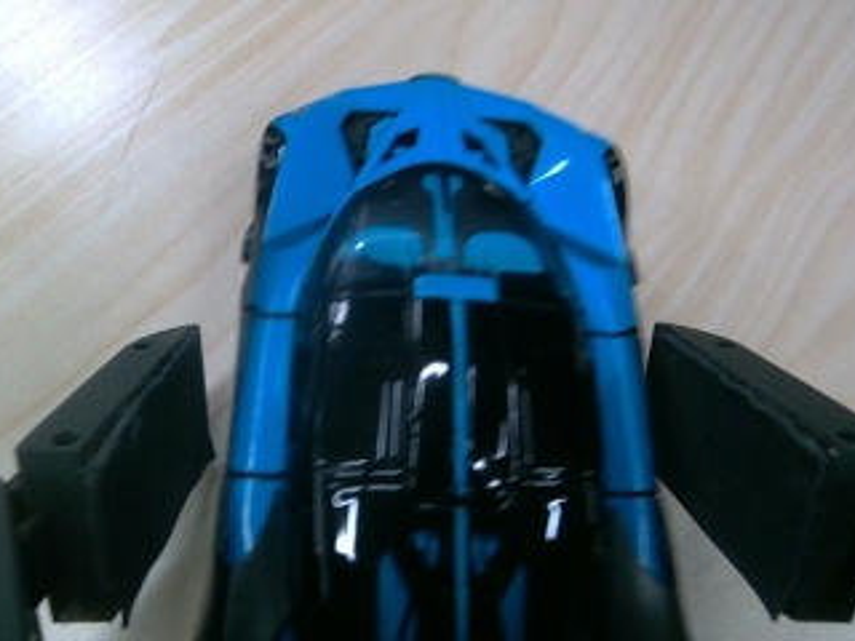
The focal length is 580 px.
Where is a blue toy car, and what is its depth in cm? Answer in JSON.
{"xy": [439, 514], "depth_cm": 6.7}
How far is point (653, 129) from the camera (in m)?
0.142
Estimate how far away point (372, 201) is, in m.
0.082
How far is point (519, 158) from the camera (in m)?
0.088
